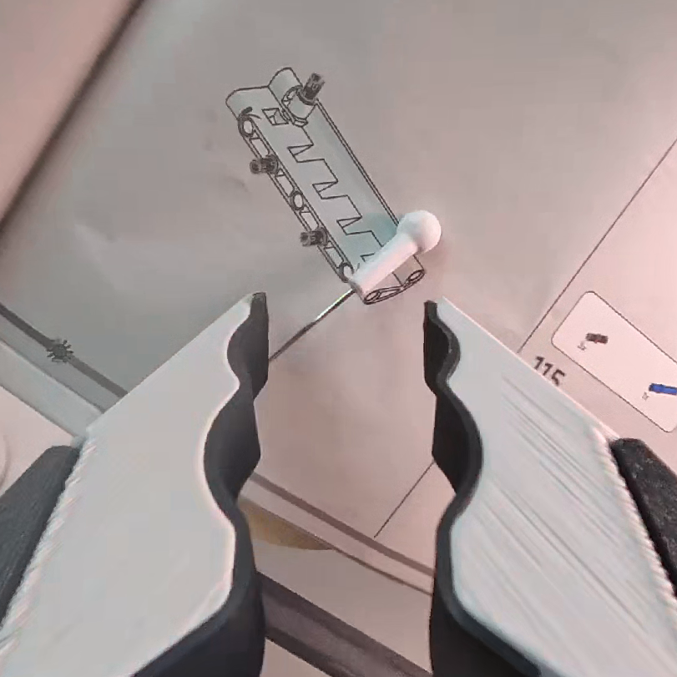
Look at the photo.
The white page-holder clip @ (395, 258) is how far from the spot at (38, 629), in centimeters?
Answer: 11.1
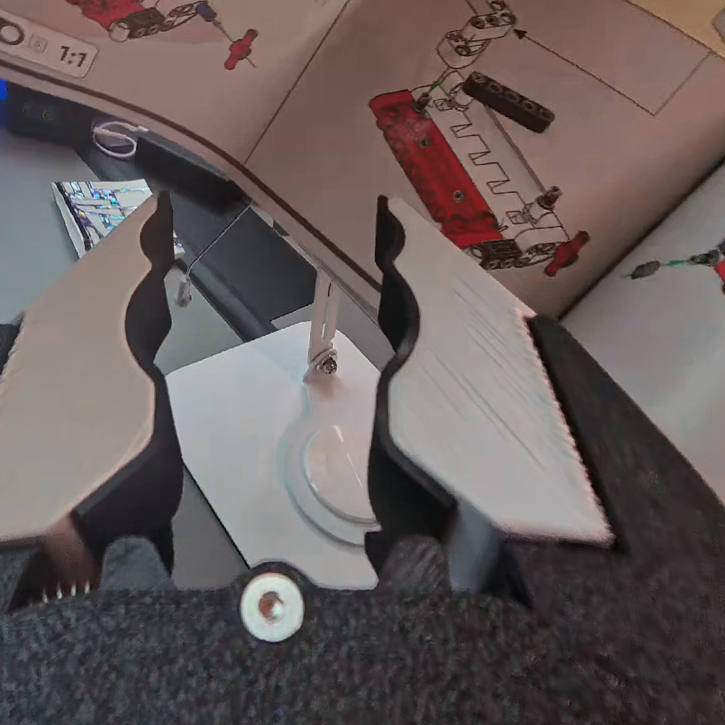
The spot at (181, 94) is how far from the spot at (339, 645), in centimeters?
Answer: 13.9
